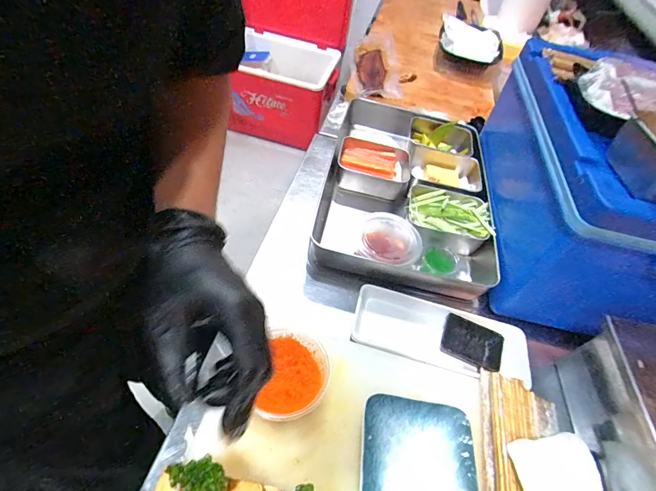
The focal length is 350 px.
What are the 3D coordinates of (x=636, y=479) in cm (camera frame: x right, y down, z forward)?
(33.7, 25.5, 38.5)

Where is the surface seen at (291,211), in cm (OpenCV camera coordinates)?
(-7.8, -7.3, 75.6)

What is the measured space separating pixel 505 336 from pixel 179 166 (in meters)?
0.466

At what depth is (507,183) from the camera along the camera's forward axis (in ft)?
1.954

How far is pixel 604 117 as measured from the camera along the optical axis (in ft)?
1.473

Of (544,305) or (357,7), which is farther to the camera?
(357,7)

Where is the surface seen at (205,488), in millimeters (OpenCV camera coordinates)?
(-97, 193, 280)

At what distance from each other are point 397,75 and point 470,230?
0.533 metres

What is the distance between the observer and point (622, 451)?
412mm

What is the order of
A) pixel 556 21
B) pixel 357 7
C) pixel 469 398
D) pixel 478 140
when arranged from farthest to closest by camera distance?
pixel 357 7 > pixel 556 21 > pixel 478 140 > pixel 469 398

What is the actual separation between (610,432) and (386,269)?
348mm

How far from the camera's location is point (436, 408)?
41.2cm

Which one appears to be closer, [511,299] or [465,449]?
[465,449]

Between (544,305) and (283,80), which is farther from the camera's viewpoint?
(283,80)

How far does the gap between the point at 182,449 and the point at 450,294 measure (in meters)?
0.418

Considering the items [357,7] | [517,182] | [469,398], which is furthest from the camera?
[357,7]

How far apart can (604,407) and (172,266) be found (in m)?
0.556

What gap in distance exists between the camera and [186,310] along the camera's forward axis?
24.3 cm

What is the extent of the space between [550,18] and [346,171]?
3.532ft

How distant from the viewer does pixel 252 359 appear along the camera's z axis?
235 millimetres

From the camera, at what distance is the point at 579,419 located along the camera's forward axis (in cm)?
48.0

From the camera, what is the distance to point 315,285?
542mm

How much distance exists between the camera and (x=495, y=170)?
25.37 inches
